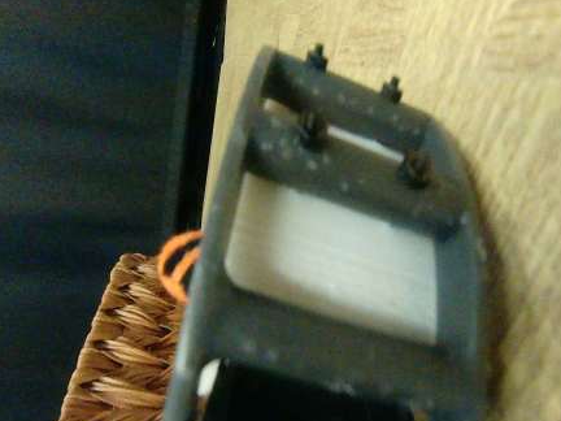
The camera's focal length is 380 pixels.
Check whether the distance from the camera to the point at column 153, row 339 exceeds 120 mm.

yes

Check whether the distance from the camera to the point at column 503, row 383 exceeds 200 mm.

no

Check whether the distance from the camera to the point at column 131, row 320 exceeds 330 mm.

no

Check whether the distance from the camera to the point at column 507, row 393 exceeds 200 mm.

no

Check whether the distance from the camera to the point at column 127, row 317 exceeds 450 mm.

no

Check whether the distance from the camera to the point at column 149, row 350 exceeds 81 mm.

yes

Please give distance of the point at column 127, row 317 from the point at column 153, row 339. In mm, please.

~21 mm

